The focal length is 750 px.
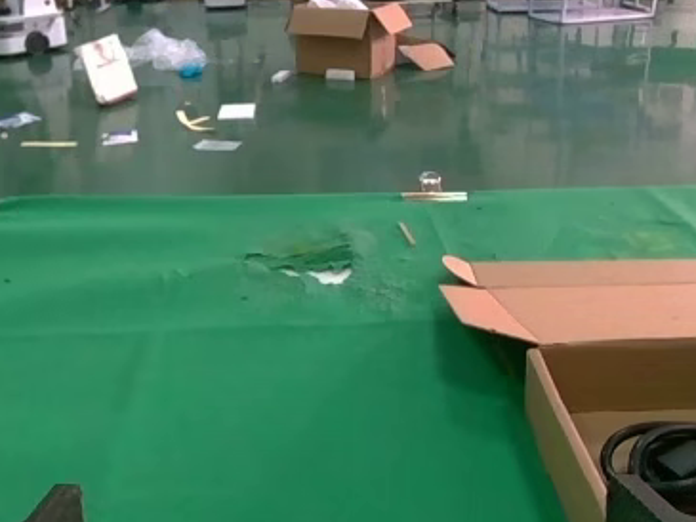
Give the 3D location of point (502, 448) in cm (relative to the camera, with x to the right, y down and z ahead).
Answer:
(9.1, 11.0, 45.9)

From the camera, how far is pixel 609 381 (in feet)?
1.58

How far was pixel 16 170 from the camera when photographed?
2.92 metres

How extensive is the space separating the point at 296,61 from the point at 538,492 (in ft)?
13.21

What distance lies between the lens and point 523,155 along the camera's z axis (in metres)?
3.06

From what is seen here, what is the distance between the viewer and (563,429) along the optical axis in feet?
1.33

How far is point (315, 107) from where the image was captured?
3606 mm

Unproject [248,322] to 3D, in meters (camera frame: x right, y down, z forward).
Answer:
(-0.077, 0.047, 0.584)

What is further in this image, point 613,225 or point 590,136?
point 590,136

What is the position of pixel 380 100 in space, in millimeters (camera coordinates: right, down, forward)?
(161, -807, 3697)

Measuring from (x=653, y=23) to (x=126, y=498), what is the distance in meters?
5.43

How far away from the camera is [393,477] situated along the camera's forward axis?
0.44m

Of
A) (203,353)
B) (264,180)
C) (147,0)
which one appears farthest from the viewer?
(147,0)

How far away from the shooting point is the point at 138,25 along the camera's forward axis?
5.19 meters

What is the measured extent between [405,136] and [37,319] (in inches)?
109.22

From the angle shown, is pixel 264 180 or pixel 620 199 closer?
pixel 620 199

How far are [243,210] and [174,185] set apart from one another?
6.949ft

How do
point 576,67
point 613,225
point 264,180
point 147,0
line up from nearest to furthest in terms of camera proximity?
point 613,225 < point 264,180 < point 576,67 < point 147,0

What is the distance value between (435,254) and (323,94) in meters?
3.24

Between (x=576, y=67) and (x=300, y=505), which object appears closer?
(x=300, y=505)

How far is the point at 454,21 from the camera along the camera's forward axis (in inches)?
205.78

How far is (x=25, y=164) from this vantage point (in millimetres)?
2958

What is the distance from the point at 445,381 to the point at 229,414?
14.5 cm
